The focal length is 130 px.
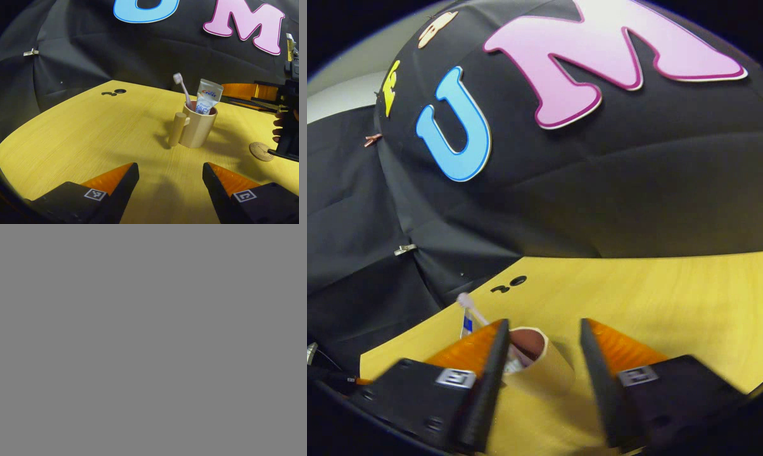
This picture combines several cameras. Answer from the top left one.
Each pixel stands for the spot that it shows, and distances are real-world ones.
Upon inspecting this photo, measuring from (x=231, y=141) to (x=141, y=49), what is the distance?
52.9cm

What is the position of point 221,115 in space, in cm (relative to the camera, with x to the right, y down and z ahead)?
(26.7, 1.5, 42.5)

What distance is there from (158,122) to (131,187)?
262 mm

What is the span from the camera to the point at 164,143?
0.943 feet

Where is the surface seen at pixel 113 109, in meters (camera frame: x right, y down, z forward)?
(-0.118, -0.010, 0.412)

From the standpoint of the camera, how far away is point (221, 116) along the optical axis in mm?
419

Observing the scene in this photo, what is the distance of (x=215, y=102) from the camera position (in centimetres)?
22.0

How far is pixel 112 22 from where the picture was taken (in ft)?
1.440

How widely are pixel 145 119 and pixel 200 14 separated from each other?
18.95 inches

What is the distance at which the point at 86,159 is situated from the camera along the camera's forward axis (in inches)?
8.74

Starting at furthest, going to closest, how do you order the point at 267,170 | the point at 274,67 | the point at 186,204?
the point at 274,67 → the point at 267,170 → the point at 186,204

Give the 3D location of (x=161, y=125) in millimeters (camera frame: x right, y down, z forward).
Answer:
(31, 42, 352)

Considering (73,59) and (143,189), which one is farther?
(73,59)

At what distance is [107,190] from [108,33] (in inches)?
25.63

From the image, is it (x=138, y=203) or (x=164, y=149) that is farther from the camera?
(x=164, y=149)

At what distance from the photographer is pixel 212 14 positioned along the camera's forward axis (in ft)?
0.996

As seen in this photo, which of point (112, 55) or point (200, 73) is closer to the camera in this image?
point (200, 73)

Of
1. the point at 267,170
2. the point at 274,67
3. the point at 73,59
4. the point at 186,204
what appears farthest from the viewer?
the point at 73,59

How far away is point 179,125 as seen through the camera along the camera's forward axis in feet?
0.735

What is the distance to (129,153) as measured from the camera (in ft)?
0.826

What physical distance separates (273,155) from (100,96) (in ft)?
2.094

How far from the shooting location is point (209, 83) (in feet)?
0.706

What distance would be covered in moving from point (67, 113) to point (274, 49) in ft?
2.693
